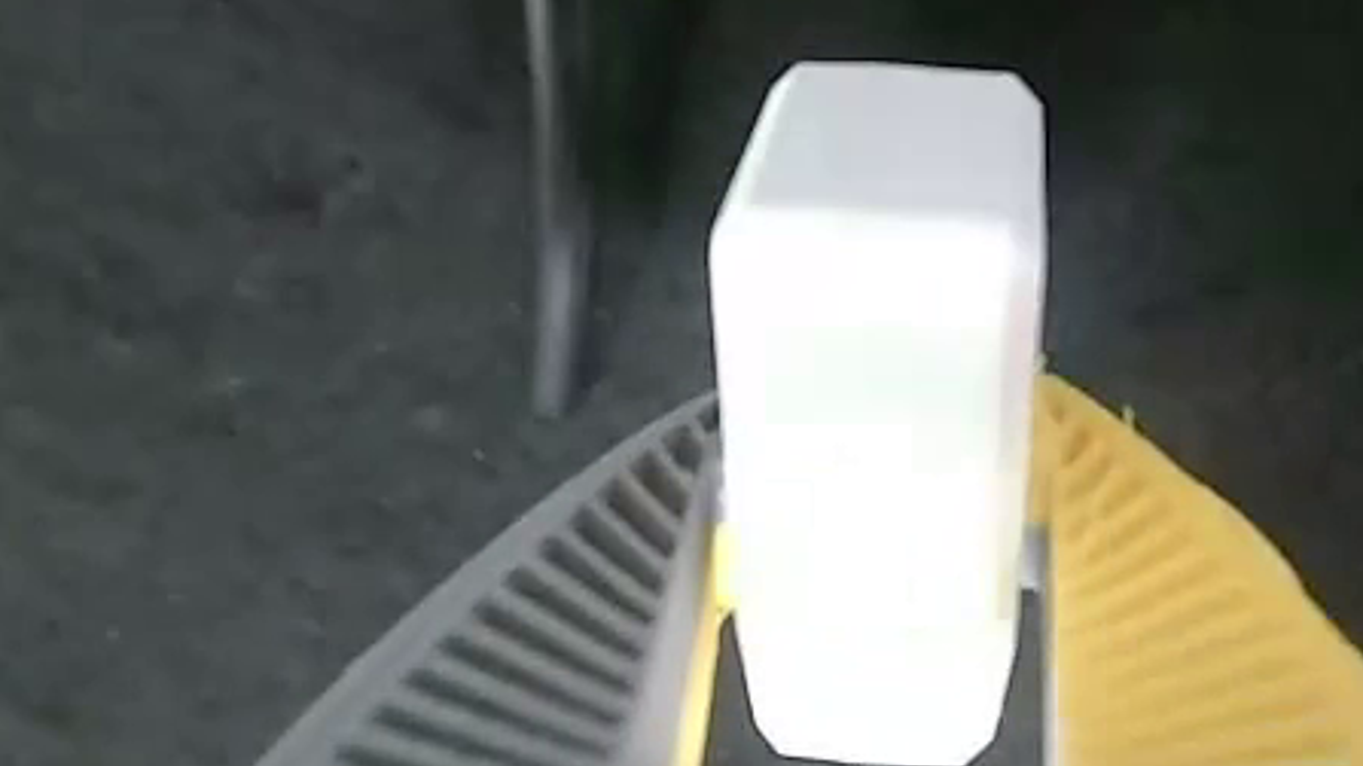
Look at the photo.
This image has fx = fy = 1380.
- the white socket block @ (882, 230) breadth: 22 mm.
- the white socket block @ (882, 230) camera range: 90 mm.
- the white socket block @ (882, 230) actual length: 59 mm.
